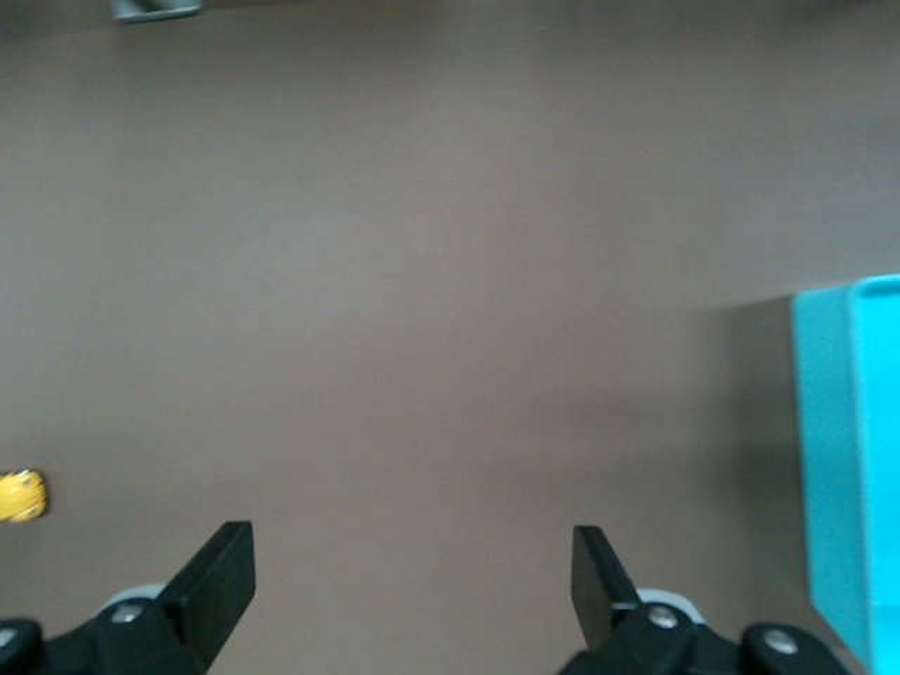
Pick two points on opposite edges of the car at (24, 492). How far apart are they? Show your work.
Physical size ~ 5.1 cm
Edge pixels: (24, 470), (24, 521)
Size in pixels = 521 - 470 = 51 px
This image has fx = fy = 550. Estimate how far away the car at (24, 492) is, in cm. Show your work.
Depth = focal length * physical size / size in pixels = 550 * 5.1 / 51 = 55.0 cm
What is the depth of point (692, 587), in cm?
52.1
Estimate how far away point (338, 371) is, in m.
0.532
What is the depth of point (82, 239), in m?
0.543
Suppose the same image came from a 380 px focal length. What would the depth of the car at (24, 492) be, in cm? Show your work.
Depth = focal length * physical size / size in pixels = 380 * 5.1 / 51 = 38.0 cm
